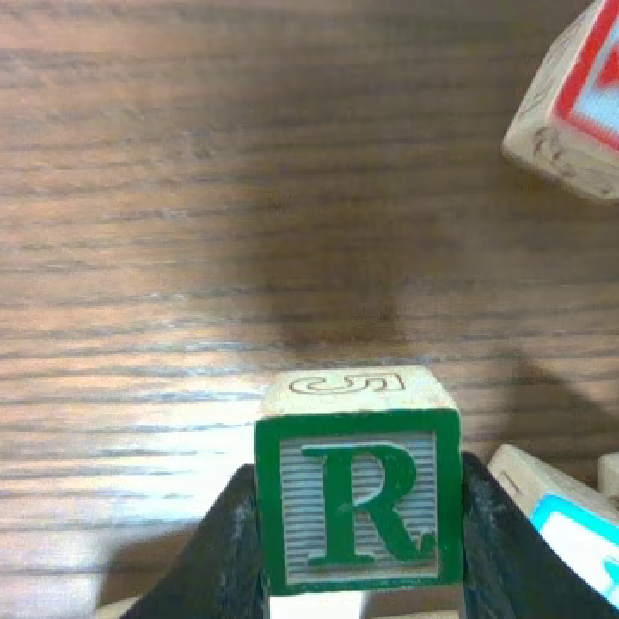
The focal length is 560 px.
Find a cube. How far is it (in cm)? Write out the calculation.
Position in the image: (360, 427)
Opposite edges: (258, 485), (459, 472)
Size in the image = sqrt((459 - 258)^2 + (485 - 472)^2) = 201 px
Physical size: about 2.9 cm
Distance from the camera = focal length * physical size / size in the image = 560 * 2.9 / 201 = 8.1 cm
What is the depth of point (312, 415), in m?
0.08
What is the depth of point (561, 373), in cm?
14.1
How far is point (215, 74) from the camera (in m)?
0.13
